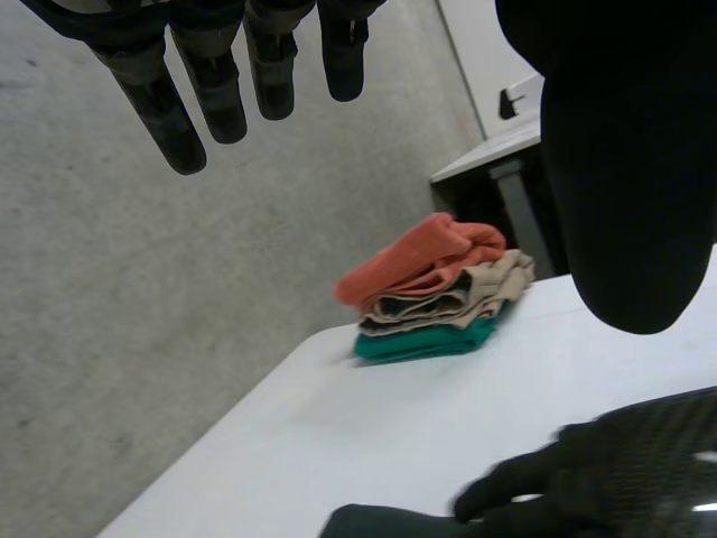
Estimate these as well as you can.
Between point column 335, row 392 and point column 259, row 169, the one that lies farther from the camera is point column 259, row 169.
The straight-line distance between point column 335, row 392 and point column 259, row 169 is 54 cm.
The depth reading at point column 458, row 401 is 48 cm.
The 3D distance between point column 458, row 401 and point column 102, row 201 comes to 57 cm.
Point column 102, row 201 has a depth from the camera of 65 cm.
